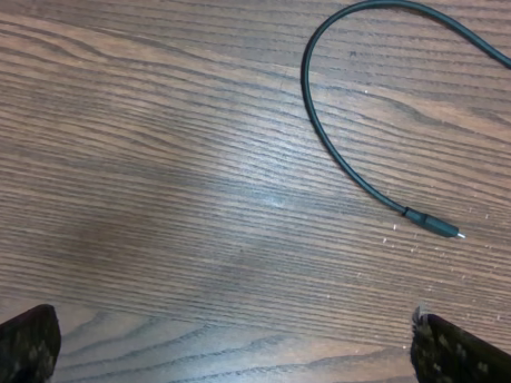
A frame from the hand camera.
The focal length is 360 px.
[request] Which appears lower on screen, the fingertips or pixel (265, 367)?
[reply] pixel (265, 367)
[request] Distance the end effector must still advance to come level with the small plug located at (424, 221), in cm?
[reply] around 12.9 cm
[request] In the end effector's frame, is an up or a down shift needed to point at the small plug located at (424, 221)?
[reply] down
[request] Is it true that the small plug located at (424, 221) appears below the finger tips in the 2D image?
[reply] no
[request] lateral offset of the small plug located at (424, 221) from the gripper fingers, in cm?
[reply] right by 11.6 cm
